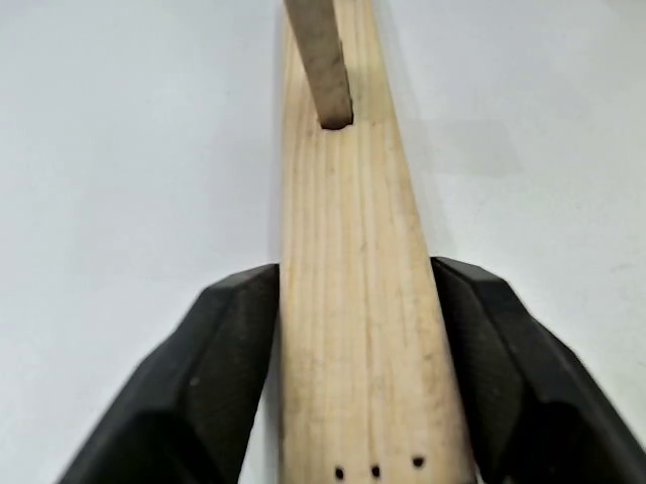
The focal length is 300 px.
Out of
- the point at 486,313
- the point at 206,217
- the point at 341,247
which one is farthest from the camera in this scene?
the point at 206,217

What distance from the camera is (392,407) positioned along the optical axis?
0.068m

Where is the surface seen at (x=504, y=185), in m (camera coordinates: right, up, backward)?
(0.062, 0.027, -0.114)

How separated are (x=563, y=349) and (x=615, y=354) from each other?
0.051m

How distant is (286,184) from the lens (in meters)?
0.098

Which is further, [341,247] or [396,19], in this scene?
[396,19]

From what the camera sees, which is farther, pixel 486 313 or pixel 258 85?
pixel 258 85

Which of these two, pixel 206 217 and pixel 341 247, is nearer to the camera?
pixel 341 247

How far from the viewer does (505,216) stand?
0.109 metres

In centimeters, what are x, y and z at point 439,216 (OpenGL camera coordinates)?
(3.7, 1.5, -11.1)

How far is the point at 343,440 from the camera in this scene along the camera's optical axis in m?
0.068

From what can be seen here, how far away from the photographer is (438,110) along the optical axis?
0.130 meters

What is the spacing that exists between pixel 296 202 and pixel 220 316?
0.146 feet

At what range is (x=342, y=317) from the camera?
0.078 metres

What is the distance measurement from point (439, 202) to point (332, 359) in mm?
72

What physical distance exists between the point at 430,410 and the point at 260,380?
42 millimetres

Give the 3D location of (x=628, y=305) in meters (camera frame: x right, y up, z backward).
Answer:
(0.089, -0.015, -0.093)

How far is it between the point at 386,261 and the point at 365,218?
1.5 centimetres

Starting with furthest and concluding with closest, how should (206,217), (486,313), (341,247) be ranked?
(206,217) > (341,247) > (486,313)

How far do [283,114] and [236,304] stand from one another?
7.2cm

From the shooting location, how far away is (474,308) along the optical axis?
0.066m

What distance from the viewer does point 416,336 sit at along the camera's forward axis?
2.91 inches

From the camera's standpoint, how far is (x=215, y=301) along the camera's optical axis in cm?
6.7
